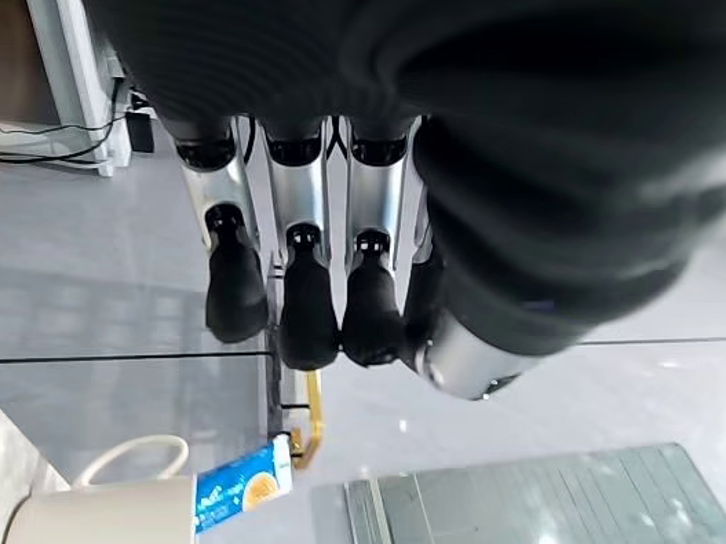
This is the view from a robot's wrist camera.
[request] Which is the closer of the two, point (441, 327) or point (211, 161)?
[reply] point (441, 327)
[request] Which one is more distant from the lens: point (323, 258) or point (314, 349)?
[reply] point (323, 258)
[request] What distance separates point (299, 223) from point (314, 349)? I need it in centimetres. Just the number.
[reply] 4.5
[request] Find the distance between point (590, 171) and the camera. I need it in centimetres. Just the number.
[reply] 5.7
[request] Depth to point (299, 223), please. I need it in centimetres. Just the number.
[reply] 13.8
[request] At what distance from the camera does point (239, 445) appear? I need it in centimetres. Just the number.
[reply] 51.8
